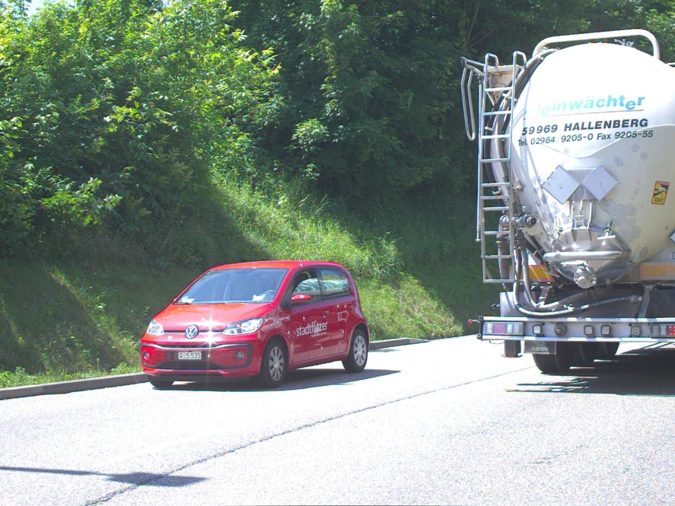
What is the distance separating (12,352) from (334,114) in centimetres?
1498

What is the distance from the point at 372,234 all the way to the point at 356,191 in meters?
1.62

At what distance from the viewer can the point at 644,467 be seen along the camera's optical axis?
10575mm

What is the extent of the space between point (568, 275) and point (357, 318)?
11.3ft

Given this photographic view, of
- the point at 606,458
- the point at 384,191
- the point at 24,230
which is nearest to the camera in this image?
the point at 606,458

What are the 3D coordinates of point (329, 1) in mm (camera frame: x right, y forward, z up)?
(-172, 32184, 5569)

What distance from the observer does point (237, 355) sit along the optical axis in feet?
54.1

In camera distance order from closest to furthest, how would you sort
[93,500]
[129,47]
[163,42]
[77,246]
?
[93,500]
[77,246]
[129,47]
[163,42]

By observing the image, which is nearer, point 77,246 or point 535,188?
point 535,188

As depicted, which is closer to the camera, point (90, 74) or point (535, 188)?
point (535, 188)

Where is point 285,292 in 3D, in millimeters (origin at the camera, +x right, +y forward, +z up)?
(-678, 18763, -503)

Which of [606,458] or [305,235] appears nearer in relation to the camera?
[606,458]

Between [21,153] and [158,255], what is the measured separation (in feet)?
14.0

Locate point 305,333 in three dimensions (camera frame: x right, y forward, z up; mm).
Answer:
(-377, 16938, -935)

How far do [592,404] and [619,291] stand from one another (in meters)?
1.29

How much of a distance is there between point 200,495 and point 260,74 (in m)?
17.6

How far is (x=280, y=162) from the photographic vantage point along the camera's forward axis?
30517mm

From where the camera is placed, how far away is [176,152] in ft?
79.1

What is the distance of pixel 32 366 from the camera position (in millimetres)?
17812

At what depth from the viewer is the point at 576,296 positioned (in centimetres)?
1691

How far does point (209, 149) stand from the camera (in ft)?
81.2

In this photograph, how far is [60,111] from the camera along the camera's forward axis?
70.2 feet

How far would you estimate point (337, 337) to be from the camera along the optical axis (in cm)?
1766
